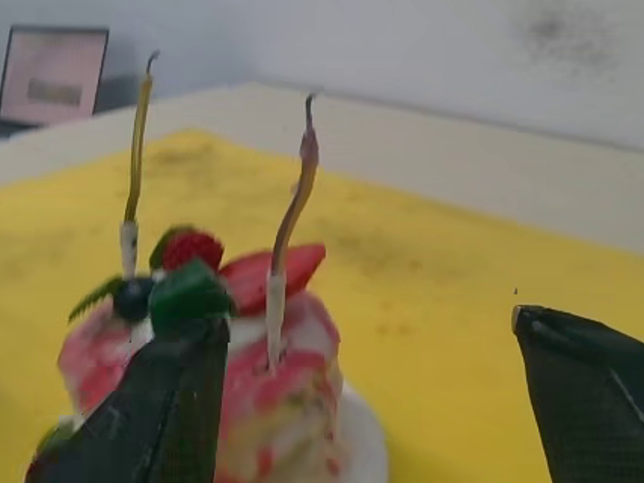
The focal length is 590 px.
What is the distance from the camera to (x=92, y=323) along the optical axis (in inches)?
6.74

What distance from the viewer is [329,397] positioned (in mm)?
169

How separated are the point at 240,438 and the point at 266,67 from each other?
836 mm

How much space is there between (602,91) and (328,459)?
1.853 feet

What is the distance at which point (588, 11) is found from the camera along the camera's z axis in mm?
596

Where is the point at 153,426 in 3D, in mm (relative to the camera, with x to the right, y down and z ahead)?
(-19, 21, 67)

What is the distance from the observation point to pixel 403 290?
32.5 centimetres

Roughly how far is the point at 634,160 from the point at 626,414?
0.579 m

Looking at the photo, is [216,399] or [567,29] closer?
[216,399]

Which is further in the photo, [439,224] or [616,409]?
[439,224]

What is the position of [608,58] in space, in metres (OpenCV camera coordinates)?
(0.289, -0.184, 0.596)

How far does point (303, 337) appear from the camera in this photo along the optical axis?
0.529 ft

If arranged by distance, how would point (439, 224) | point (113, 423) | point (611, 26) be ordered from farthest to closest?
1. point (611, 26)
2. point (439, 224)
3. point (113, 423)

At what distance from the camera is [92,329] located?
169mm

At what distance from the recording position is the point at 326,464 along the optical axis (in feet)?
0.569

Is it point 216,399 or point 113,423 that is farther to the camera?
point 216,399

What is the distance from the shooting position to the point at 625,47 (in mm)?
583

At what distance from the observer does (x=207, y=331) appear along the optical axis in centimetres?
9.4

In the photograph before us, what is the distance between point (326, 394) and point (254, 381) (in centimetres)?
2.6

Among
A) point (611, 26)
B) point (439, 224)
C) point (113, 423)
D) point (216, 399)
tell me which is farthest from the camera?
point (611, 26)

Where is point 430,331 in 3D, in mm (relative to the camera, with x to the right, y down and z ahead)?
(54, 45, 289)
